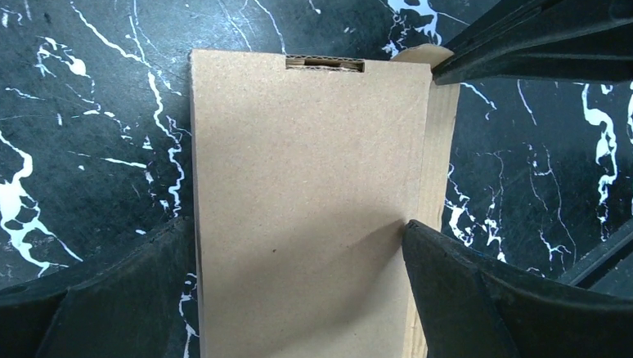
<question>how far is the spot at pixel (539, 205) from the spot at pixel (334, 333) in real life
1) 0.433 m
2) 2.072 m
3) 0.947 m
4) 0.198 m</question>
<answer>4) 0.198 m</answer>
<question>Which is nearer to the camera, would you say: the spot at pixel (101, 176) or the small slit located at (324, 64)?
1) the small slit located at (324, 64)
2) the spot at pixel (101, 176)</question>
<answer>1) the small slit located at (324, 64)</answer>
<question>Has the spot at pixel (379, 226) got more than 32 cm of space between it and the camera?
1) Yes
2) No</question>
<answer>2) No</answer>
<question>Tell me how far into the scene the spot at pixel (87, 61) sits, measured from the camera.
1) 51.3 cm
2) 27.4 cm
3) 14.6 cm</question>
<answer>3) 14.6 cm</answer>
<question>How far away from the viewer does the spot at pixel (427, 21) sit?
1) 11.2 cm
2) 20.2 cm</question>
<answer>2) 20.2 cm</answer>
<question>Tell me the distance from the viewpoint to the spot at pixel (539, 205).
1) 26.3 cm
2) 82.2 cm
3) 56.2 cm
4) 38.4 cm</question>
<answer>1) 26.3 cm</answer>
